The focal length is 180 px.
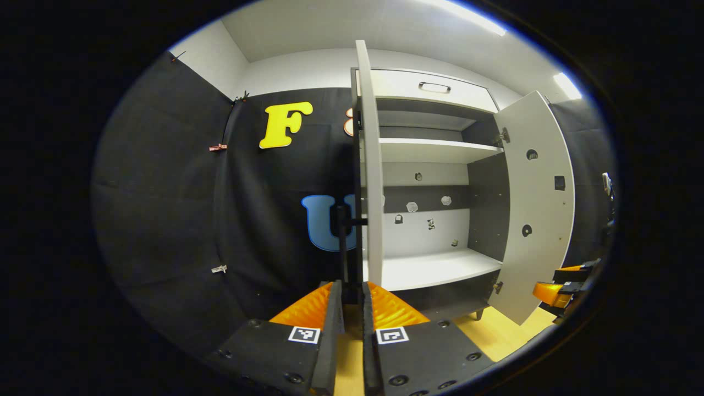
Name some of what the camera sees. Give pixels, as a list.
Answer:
- dark handle [345, 242]

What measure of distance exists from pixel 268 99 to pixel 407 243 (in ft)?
3.728

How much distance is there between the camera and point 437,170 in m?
0.706

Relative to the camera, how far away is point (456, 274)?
0.439m

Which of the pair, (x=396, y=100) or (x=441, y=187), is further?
(x=441, y=187)

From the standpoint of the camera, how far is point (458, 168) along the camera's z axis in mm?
700

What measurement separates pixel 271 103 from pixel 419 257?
116.1 centimetres

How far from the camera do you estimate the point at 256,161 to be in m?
0.761

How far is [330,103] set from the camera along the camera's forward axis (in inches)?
31.61

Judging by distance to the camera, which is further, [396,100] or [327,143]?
[327,143]

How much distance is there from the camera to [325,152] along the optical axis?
796 millimetres

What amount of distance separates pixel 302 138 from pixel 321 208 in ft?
1.309

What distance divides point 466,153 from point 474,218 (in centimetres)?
37.6

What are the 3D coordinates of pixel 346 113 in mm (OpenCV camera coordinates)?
(-21, -516, 807)

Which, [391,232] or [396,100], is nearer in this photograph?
[396,100]

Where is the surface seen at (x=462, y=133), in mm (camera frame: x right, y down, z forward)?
(537, -367, 658)

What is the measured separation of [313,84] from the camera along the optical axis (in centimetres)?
81.1

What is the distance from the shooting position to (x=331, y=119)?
2.629 feet
